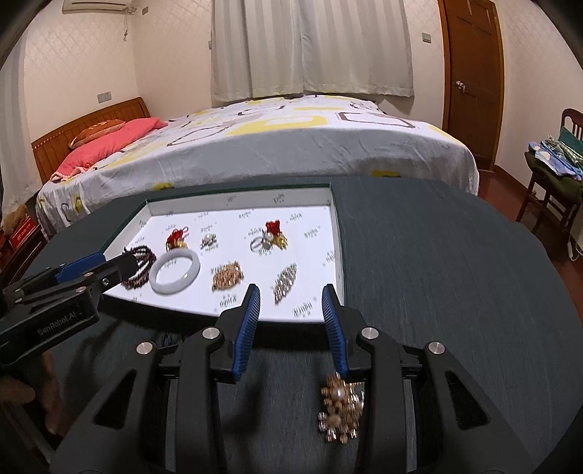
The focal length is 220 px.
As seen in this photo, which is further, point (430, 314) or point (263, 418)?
point (430, 314)

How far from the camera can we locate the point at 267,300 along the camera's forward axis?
20.5cm

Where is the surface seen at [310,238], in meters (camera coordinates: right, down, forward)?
(0.023, 0.004, 0.269)

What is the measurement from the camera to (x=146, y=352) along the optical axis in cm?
6.0

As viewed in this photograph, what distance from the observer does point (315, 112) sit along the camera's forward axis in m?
0.704

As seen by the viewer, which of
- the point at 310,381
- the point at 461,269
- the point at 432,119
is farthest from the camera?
the point at 432,119

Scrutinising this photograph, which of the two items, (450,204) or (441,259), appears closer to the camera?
(441,259)

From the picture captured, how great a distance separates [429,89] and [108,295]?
2251 mm

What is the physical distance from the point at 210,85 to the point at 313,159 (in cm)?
177.8

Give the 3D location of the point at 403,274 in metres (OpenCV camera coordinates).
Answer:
(0.119, 0.042, 0.214)

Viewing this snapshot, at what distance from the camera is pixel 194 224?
324 millimetres

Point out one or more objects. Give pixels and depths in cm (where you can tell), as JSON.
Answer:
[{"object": "white bangle", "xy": [175, 272]}, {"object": "bed", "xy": [292, 146], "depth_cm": 46.9}, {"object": "dark red bead bracelet", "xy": [140, 261]}, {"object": "gold chain", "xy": [228, 279]}, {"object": "gold pearl brooch", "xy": [341, 414], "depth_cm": 10.7}, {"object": "shallow white tray", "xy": [334, 233]}]

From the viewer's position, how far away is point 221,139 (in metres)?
0.492

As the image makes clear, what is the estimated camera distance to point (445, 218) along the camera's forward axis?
0.941ft

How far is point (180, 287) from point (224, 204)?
160 millimetres

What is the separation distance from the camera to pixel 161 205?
35.0cm

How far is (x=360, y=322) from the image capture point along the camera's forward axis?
8.8 cm

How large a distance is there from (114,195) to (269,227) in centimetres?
67.2
